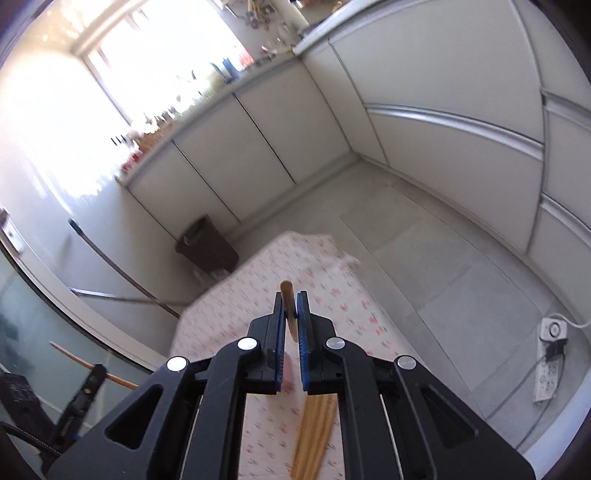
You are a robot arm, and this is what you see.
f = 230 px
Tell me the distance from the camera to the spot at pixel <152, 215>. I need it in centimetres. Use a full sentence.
The camera sees the spot at pixel <152, 215> at a depth of 118.1cm.
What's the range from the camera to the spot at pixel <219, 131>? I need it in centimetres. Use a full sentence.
Relative to the camera, the spot at pixel <219, 131> sits at a depth of 103.9cm.
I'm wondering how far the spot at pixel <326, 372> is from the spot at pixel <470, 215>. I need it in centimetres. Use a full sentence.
As the crow flies, the spot at pixel <470, 215> to the spot at pixel <326, 372> is 81.8cm.
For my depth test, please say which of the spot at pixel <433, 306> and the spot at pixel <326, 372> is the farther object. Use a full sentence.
For the spot at pixel <433, 306> versus the spot at pixel <326, 372>, the deeper object is the spot at pixel <433, 306>.
